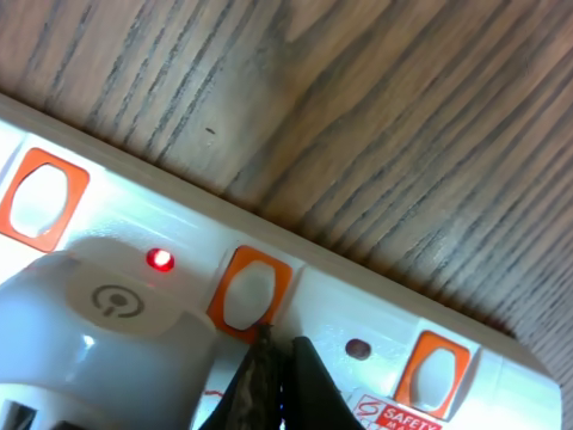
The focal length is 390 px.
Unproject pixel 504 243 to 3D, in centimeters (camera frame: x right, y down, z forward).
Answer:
(6.5, 0.8, 11.4)

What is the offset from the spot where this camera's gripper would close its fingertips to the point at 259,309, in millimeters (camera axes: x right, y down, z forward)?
(-8, -11, 2)

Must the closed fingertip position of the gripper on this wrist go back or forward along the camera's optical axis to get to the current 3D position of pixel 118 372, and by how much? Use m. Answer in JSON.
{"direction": "back", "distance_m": 0.030}

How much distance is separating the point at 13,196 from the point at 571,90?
0.142 meters

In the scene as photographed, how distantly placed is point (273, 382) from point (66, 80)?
0.307 feet

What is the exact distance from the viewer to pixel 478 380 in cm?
10.3

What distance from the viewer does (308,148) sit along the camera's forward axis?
0.107m

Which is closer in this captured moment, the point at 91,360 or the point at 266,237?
the point at 91,360

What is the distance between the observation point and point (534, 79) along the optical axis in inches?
3.94

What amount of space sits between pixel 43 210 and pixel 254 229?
0.163 ft

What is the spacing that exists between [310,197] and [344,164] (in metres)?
0.013

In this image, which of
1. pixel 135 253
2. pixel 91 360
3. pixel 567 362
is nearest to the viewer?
pixel 91 360

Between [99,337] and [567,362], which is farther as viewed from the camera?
[567,362]

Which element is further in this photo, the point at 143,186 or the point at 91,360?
the point at 143,186

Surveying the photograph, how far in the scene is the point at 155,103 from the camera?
0.105 meters

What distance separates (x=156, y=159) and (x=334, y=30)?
0.059 metres

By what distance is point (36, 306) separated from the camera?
0.066m

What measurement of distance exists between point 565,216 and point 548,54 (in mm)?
46

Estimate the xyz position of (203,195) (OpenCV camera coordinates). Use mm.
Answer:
(-22, -5, 105)

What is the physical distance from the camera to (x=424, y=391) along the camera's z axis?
102 millimetres

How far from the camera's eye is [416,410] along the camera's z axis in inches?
4.02

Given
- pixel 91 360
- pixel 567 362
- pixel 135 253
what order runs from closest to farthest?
pixel 91 360 → pixel 135 253 → pixel 567 362

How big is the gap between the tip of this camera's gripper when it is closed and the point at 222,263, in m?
0.028

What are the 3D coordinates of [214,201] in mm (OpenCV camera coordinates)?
(-20, -4, 106)

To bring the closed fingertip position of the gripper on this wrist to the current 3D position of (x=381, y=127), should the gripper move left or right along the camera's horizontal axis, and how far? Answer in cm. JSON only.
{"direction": "right", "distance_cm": 2.5}

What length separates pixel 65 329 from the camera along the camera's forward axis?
0.212 feet

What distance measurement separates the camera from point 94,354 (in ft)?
0.211
